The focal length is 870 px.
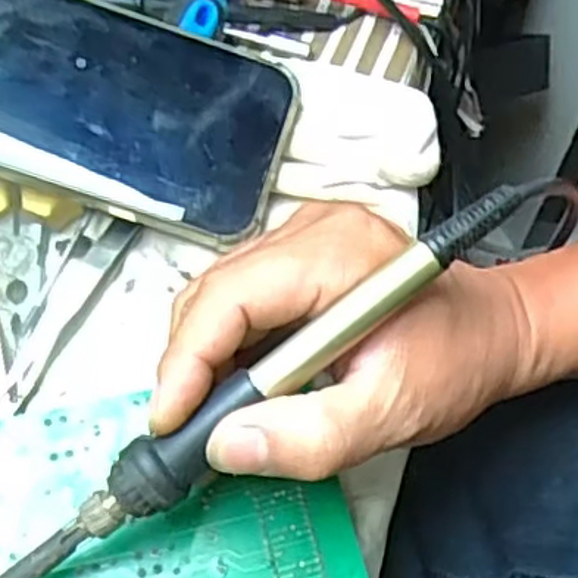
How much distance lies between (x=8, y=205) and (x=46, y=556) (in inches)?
5.36

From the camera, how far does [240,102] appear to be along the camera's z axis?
33.9cm

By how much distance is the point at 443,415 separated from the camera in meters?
0.268

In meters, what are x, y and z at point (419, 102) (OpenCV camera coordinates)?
(0.056, -0.079, 0.380)

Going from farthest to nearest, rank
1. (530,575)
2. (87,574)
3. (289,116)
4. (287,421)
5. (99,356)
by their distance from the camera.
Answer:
(530,575) → (289,116) → (99,356) → (87,574) → (287,421)

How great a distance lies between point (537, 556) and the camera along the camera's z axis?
1.228ft

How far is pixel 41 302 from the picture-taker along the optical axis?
1.042 ft

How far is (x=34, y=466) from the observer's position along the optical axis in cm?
28.7

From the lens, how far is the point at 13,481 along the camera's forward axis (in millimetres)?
284

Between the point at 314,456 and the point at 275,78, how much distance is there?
165 mm

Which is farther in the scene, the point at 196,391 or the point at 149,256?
the point at 149,256

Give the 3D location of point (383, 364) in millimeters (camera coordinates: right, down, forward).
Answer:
(28, 23, 261)

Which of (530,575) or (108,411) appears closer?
(108,411)

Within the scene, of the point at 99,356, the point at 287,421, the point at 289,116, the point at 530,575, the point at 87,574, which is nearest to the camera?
the point at 287,421

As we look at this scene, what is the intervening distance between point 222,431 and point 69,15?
0.179 m

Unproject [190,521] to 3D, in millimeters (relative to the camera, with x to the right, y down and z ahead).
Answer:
(-33, 77, 284)

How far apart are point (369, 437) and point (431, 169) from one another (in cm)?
15.3

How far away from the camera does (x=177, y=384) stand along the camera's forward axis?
9.77 inches

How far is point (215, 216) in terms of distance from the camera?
1.052ft

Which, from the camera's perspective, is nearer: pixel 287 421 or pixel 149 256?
pixel 287 421

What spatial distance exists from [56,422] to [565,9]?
26.70 inches

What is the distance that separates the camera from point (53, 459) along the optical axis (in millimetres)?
288
